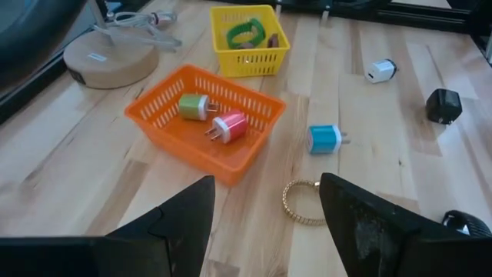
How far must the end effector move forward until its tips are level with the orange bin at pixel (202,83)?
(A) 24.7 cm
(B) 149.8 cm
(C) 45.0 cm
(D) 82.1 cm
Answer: A
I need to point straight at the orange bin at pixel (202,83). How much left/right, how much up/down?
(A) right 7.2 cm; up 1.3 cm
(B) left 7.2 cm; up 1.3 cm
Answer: B
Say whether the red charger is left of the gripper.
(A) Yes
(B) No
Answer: A
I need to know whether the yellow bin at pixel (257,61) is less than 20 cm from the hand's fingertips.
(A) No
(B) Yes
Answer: A
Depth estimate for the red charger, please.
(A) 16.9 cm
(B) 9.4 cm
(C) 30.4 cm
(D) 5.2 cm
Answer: C
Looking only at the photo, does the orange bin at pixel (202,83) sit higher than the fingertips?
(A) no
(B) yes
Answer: B
